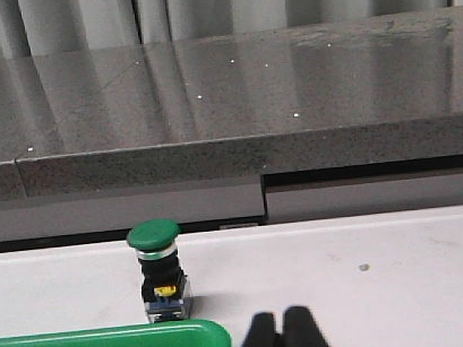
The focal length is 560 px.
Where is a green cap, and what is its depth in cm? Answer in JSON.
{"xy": [157, 234], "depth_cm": 40.5}
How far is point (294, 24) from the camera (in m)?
1.049
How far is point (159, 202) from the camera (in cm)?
55.5
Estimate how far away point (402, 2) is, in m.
1.075
